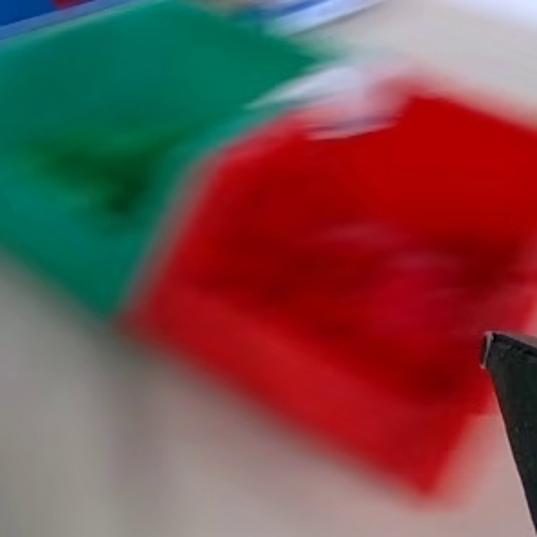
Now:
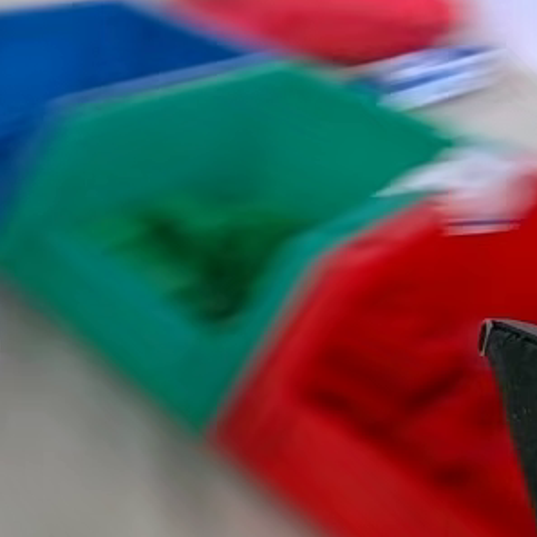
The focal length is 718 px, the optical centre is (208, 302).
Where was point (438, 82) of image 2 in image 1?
[324, 3]
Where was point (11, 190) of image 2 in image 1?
out of view
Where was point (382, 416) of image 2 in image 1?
[257, 291]
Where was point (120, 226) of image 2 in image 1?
[28, 156]
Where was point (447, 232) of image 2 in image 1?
[309, 137]
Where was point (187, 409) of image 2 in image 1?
[97, 303]
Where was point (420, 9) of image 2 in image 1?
out of view
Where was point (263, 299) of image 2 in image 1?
[151, 203]
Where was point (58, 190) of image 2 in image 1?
out of view
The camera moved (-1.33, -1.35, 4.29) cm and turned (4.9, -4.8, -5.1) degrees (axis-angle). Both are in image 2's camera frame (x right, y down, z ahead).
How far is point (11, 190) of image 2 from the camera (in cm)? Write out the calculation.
In image 1: out of view, so can't triangulate
Depth ≈ 27.1 cm
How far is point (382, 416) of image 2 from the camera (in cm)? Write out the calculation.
In image 1: (257, 291)
Lens distortion: small
With the camera's turn undone = (257, 291) rotated by (-4.9, 4.8, 5.1) degrees = (316, 360)
Disparity in x = 316 - 382 = -66 px
Pixels from centre = 316 - 208 = 108 px
Depth = (focal length × move right - pixels from centre × move ahead) / disparity = (718 × (-1.33) - 108 × 4.29) / (-66) = (-954.94 - 463.32) / (-66) = -1418.26 / (-66) = 21.5 cm
